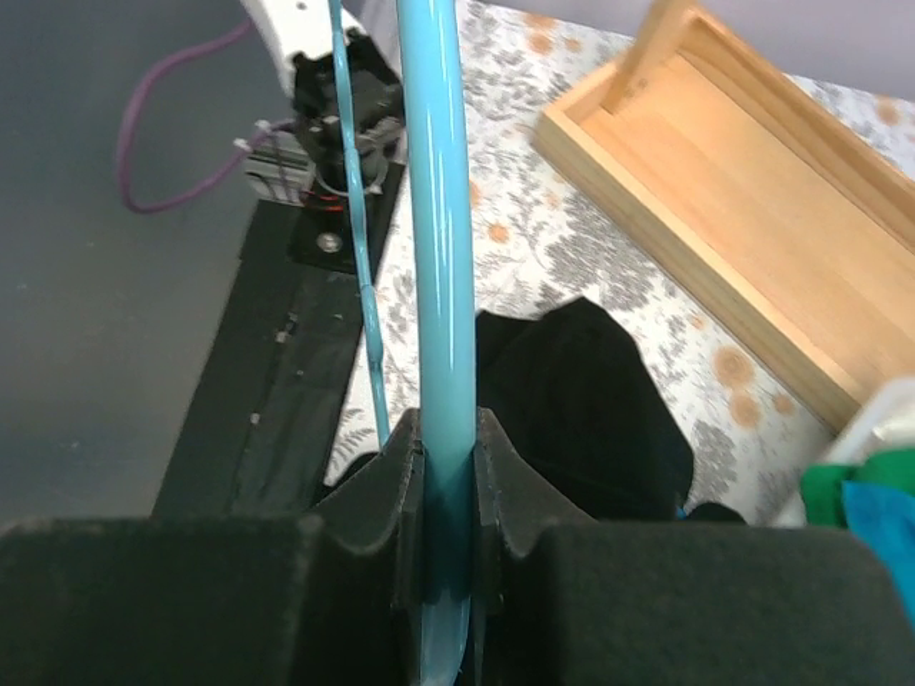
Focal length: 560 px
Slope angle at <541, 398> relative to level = 25 deg
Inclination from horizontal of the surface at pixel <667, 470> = 9 deg
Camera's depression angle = 70 deg
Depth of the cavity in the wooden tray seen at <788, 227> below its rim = 5.3 cm
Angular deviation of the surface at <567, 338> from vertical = 63 deg
